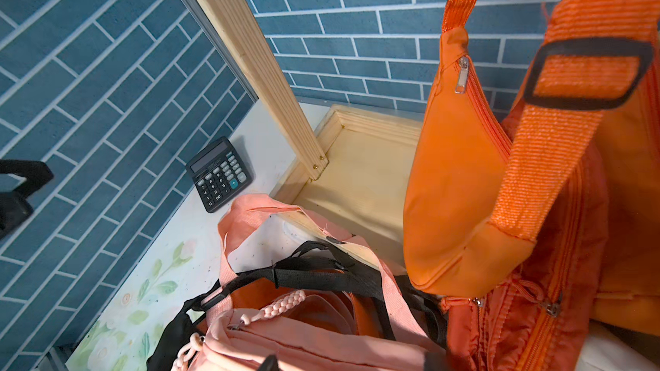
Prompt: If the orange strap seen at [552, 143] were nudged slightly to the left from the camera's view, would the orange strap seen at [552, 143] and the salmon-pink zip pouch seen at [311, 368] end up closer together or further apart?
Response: closer together

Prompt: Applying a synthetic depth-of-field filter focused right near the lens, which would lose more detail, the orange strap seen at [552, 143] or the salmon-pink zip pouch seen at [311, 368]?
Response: the salmon-pink zip pouch

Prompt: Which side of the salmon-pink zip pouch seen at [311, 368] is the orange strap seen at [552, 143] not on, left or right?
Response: left

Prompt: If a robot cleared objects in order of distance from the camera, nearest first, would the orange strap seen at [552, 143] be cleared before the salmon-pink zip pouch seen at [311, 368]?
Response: yes

